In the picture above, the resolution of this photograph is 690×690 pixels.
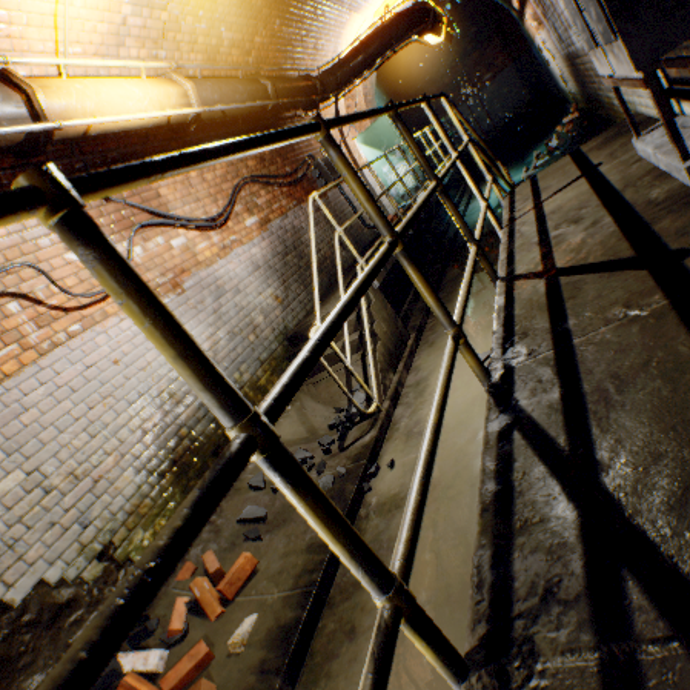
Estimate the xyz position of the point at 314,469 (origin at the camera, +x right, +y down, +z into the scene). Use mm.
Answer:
(-279, 1163, 4550)

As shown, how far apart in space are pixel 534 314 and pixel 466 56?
18.3 m

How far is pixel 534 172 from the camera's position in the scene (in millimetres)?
10345

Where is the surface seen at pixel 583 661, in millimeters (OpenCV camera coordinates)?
(458, 608, 913)

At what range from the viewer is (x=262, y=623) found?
3141 millimetres

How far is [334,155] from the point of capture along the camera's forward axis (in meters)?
1.84

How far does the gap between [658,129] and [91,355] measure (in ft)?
15.3

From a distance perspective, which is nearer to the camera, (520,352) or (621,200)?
(520,352)

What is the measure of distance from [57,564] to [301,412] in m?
2.74

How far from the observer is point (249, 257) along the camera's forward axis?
676 centimetres

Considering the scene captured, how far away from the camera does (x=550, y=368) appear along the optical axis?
186 cm

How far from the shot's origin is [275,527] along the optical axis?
4.01 m

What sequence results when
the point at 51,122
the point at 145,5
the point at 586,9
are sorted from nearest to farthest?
1. the point at 586,9
2. the point at 51,122
3. the point at 145,5

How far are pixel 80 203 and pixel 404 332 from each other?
18.2 feet

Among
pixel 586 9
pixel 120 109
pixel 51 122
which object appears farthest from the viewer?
pixel 120 109

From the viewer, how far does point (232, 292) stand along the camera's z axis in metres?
6.16

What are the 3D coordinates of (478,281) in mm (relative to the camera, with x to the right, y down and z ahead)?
(1888, -875, 6878)

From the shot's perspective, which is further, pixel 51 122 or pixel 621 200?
pixel 51 122

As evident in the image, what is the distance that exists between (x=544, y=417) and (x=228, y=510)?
11.2 feet

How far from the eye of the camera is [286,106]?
7.62 meters

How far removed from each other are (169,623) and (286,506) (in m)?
1.21

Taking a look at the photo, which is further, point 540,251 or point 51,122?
point 51,122

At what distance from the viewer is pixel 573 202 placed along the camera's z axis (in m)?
3.53
